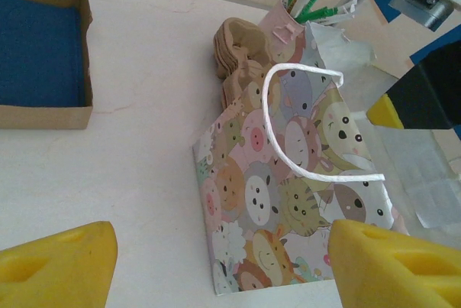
<question>State the lateral offset of the blue board at <27, 52> with respect to the gripper tips.</question>
<answer>Best guess: 258 mm to the left.</answer>
